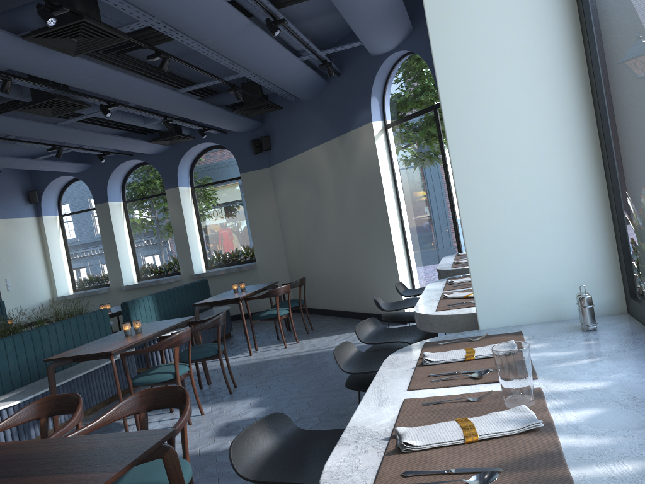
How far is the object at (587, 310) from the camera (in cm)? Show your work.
Edges: (581, 285), (589, 329)
Physical size: about 14.0 cm
Apparent size = sqrt((589 - 581)^2 + (329 - 285)^2) = 45 px
Focal length: about 560 px
Depth = focal length * physical size / apparent size = 560 * 14.0 / 45 = 174.2 cm
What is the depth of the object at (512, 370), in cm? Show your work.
Edges: (509, 341), (516, 406)
Physical size: about 14.2 cm
Apparent size = sqrt((516 - 509)^2 + (406 - 341)^2) = 65 px
Depth = focal length * physical size / apparent size = 560 * 14.2 / 65 = 122.3 cm
